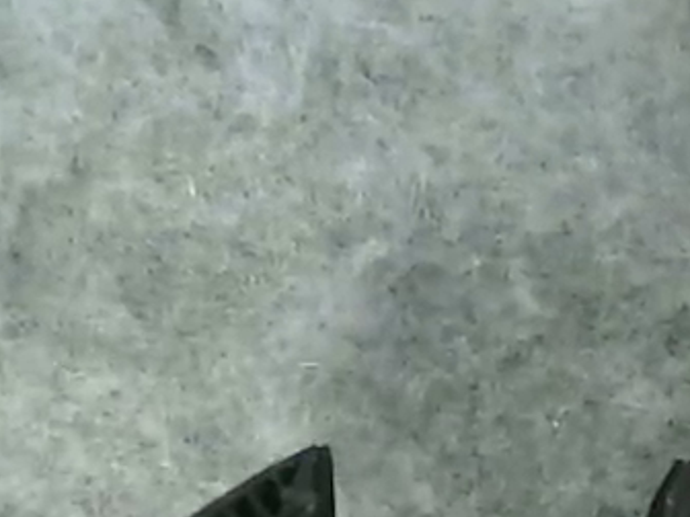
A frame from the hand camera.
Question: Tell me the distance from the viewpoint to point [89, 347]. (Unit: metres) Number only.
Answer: 0.145

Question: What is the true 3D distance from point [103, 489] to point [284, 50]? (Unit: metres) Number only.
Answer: 0.073

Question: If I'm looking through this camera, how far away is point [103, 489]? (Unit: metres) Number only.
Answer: 0.145

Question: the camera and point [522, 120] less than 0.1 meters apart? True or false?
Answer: False

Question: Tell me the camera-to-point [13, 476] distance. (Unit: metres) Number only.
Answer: 0.146

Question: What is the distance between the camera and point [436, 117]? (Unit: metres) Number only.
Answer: 0.142

